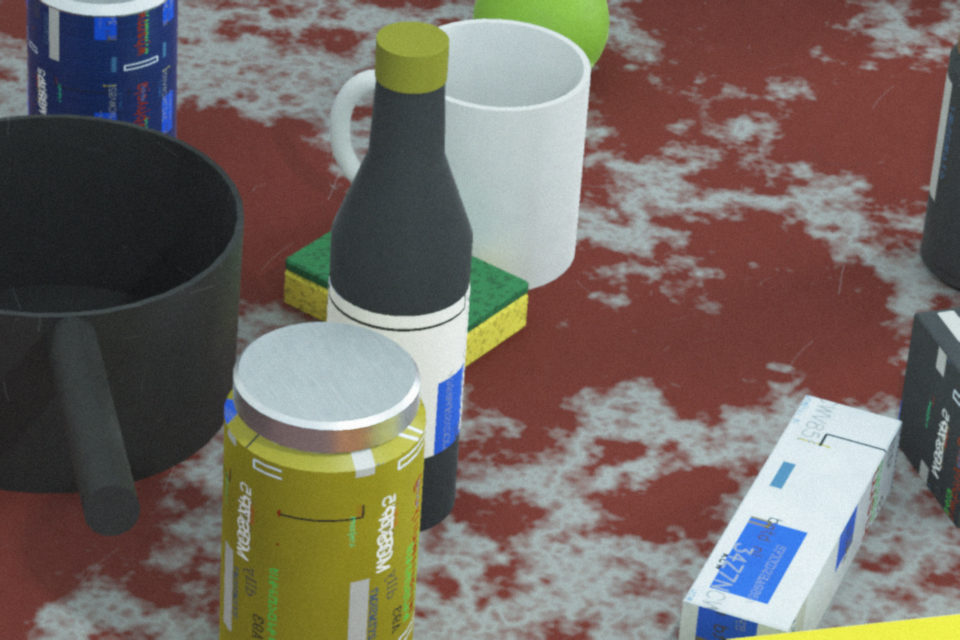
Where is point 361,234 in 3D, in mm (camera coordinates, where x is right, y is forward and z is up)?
(-49, 1466, 36)

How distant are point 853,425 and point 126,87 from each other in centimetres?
40.5

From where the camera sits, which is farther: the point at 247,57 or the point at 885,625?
the point at 247,57

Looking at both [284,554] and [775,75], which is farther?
[775,75]

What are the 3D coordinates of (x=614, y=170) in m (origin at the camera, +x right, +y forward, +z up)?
(0.069, 1.810, 0.077)

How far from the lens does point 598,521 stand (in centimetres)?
155.9

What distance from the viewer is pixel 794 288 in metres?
1.727

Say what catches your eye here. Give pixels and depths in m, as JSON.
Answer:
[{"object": "bottle", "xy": [410, 243], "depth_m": 1.462}, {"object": "mug", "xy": [505, 146], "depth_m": 1.661}]

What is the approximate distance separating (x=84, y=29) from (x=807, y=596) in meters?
0.476

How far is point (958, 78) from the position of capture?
1.677 m

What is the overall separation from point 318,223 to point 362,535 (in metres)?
0.390

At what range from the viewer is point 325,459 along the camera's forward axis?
1364 millimetres

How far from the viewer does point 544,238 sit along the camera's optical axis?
1700 millimetres

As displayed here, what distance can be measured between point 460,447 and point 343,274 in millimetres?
150

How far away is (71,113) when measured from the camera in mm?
1727

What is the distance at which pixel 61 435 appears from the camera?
1.534 m

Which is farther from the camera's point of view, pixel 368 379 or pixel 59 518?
pixel 59 518

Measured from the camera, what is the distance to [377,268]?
4.809 feet
